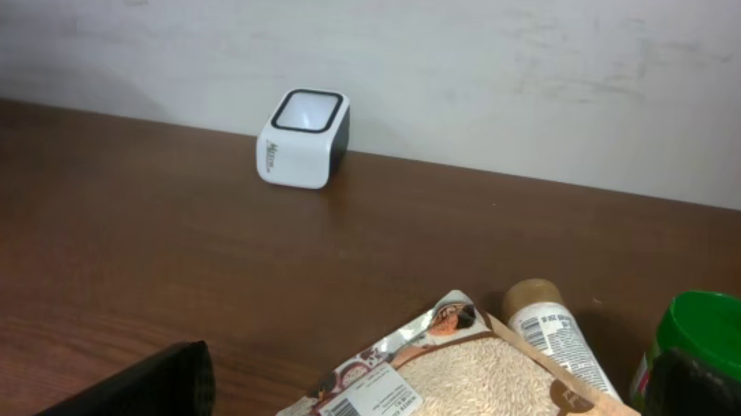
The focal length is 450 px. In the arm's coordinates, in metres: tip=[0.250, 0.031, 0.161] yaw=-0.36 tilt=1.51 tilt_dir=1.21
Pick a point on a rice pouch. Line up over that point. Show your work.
Rice pouch: at (466, 387)
Where the gripper would land: below the picture
Gap right in the picture ≈ 0.035 m
Gap up in the picture ≈ 0.111 m
Picture right, in the arm's axes = (cos(yaw), sin(yaw)) = (cos(-0.36), sin(-0.36)) = (0.936, -0.352)
Picture up, in the arm's axes = (-sin(yaw), cos(yaw)) = (0.352, 0.936)
Move = gap right * picture right + gap up * picture up = 0.035 * (0.936, -0.352) + 0.111 * (0.352, 0.936) = (0.072, 0.092) m
New position = tip + move = (0.250, 0.031) + (0.072, 0.092) = (0.322, 0.123) m
Length of the move = sqrt(0.072^2 + 0.092^2) = 0.117 m
Lined up before moving (within 0.02 m)? 0.117 >= 0.02, so no
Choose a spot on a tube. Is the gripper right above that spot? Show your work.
Tube: at (553, 335)
Where the gripper would land: below the picture
Gap right in the picture ≈ 0.091 m
Gap up in the picture ≈ 0.144 m
Picture right, in the arm's axes = (cos(yaw), sin(yaw)) = (cos(-0.36), sin(-0.36)) = (0.936, -0.352)
Picture up, in the arm's axes = (-sin(yaw), cos(yaw)) = (0.352, 0.936)
Move = gap right * picture right + gap up * picture up = 0.091 * (0.936, -0.352) + 0.144 * (0.352, 0.936) = (0.136, 0.103) m
New position = tip + move = (0.250, 0.031) + (0.136, 0.103) = (0.386, 0.134) m
Length of the move = sqrt(0.136^2 + 0.103^2) = 0.171 m
Lined up (within 0.02 m)? 0.171 >= 0.02, so no
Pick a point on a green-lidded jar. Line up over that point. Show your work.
Green-lidded jar: at (722, 346)
Where the gripper would land: below the picture
Gap right in the picture ≈ 0.170 m
Gap up in the picture ≈ 0.109 m
Picture right, in the arm's axes = (cos(yaw), sin(yaw)) = (cos(-0.36), sin(-0.36)) = (0.936, -0.352)
Picture up, in the arm's axes = (-sin(yaw), cos(yaw)) = (0.352, 0.936)
Move = gap right * picture right + gap up * picture up = 0.170 * (0.936, -0.352) + 0.109 * (0.352, 0.936) = (0.197, 0.042) m
New position = tip + move = (0.250, 0.031) + (0.197, 0.042) = (0.447, 0.073) m
Length of the move = sqrt(0.197^2 + 0.042^2) = 0.201 m
Lined up before moving (within 0.02 m)? 0.201 >= 0.02, so no
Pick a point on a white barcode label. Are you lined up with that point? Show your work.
White barcode label: at (369, 404)
Where the gripper would land: below the picture
Gap right in the picture ≈ -0.021 m
Gap up in the picture ≈ 0.106 m
Picture right, in the arm's axes = (cos(yaw), sin(yaw)) = (cos(-0.36), sin(-0.36)) = (0.936, -0.352)
Picture up, in the arm's axes = (-sin(yaw), cos(yaw)) = (0.352, 0.936)
Move = gap right * picture right + gap up * picture up = -0.021 * (0.936, -0.352) + 0.106 * (0.352, 0.936) = (0.018, 0.107) m
New position = tip + move = (0.250, 0.031) + (0.018, 0.107) = (0.268, 0.138) m
Length of the move = sqrt(0.018^2 + 0.107^2) = 0.109 m
Lined up (within 0.02 m)? 0.109 >= 0.02, so no
